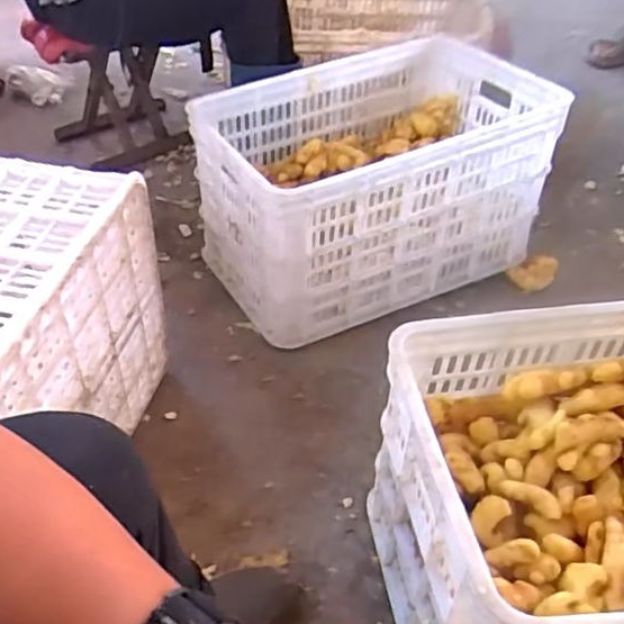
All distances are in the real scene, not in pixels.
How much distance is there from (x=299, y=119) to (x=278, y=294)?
1.209ft

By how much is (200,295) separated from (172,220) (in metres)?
0.264

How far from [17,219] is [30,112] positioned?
1.196m

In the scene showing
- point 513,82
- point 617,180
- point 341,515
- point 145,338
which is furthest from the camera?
point 617,180

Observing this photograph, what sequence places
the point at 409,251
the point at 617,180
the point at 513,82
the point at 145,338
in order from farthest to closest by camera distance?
the point at 617,180 > the point at 513,82 > the point at 409,251 > the point at 145,338

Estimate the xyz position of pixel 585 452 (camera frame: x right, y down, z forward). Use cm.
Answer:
(27.7, 15.4, 73.1)

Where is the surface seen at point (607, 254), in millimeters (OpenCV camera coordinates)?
(524, -85, 1355)

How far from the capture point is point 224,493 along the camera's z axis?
0.895 metres

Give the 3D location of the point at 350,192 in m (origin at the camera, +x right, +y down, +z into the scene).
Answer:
(0.042, -0.156, 1.008)

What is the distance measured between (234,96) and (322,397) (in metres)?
0.536

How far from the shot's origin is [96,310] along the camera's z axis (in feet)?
2.606

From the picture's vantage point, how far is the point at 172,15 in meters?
1.358

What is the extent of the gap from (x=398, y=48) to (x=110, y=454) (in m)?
1.153

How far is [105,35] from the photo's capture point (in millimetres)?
1398

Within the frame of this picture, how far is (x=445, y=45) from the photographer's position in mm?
1360

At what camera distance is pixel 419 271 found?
1206 mm

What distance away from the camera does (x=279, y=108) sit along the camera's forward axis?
128.1 centimetres

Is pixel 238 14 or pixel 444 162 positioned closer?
pixel 444 162

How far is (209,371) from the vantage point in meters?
1.085

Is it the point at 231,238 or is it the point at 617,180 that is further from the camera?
the point at 617,180

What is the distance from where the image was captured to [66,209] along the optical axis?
813 millimetres

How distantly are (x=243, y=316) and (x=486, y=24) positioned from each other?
87.6cm

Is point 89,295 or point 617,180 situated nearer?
point 89,295
